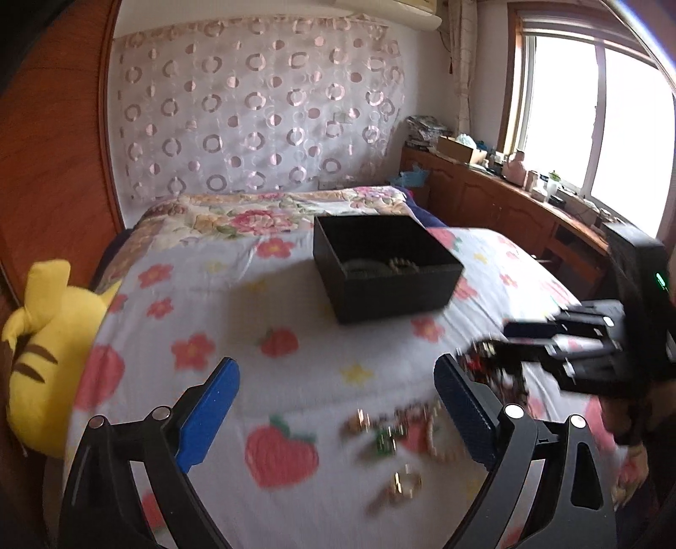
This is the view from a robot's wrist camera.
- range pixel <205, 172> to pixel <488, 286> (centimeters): 201
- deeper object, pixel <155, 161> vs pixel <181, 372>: pixel <155, 161>
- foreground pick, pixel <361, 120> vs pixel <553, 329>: pixel <553, 329>
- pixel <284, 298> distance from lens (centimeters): 27
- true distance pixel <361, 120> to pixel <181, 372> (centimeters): 216
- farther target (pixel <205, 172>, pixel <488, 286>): pixel <205, 172>
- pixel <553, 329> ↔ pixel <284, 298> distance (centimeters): 26
